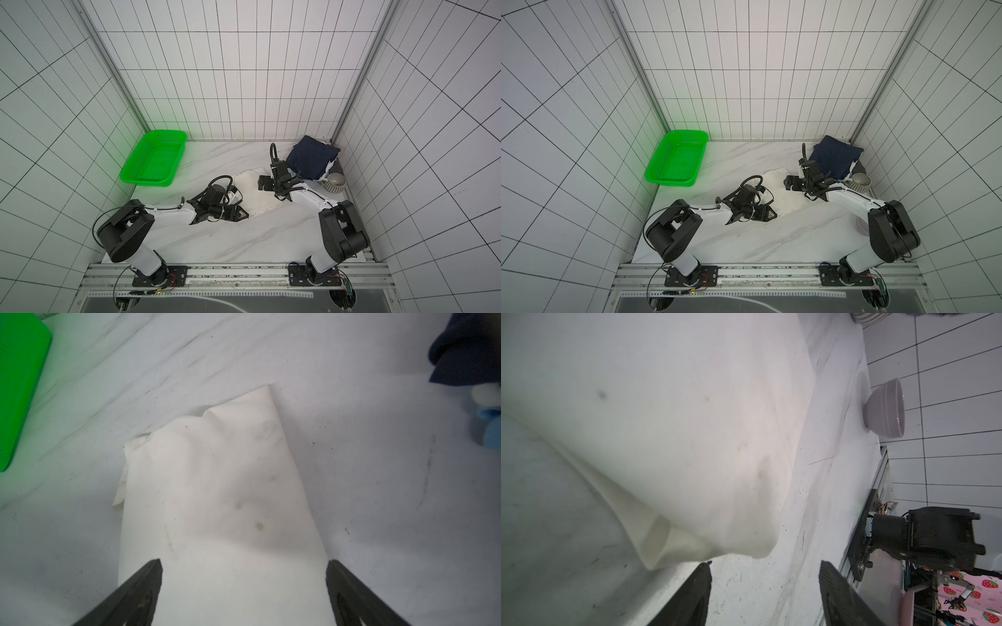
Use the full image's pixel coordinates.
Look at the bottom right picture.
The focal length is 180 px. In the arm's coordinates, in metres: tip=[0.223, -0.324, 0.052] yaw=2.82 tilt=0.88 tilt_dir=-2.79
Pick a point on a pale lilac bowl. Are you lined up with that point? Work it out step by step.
Pale lilac bowl: at (886, 410)
Spot straight below the gripper: (719, 550)
Error right in the image ~ 0.349 m
Error up in the image ~ 0.170 m
Image right, in the arm's axes = (cos(yaw), sin(yaw)) = (cos(2.82), sin(2.82)) = (-0.949, 0.316)
Image up, in the arm's axes = (-sin(yaw), cos(yaw)) = (-0.316, -0.949)
Move = error right * image right + error up * image up = 0.349 * (-0.949, 0.316) + 0.170 * (-0.316, -0.949) = (-0.385, -0.051) m
Goal = tip + move = (0.223, -0.324) + (-0.385, -0.051) = (-0.162, -0.375) m
Length of the move = sqrt((-0.385)**2 + (-0.051)**2) = 0.388 m
Lined up (within 0.02 m)? 0.388 >= 0.02, so no
